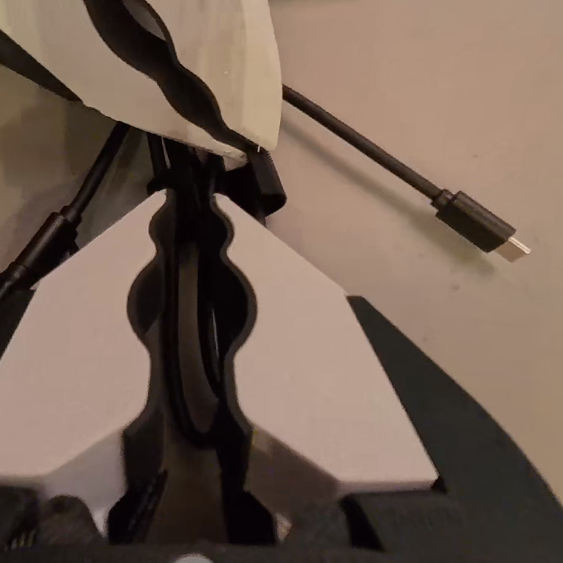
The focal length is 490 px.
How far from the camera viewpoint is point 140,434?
0.228 feet

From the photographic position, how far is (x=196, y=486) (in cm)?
14.9

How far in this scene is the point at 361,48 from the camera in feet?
0.626

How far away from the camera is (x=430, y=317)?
0.573 feet

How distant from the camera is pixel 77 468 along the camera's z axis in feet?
0.205

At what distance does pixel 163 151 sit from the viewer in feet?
0.530

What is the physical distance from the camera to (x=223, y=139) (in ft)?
0.467

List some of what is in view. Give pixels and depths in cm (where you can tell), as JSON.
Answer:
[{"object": "bundled black cable", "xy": [191, 347]}, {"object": "loose usb-c plug", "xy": [479, 226], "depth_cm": 17.2}, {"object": "tabletop", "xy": [558, 105], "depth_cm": 20.1}]

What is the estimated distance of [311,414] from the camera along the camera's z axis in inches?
2.98

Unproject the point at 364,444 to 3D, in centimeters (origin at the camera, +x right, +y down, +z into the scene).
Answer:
(1.0, 2.2, 7.3)
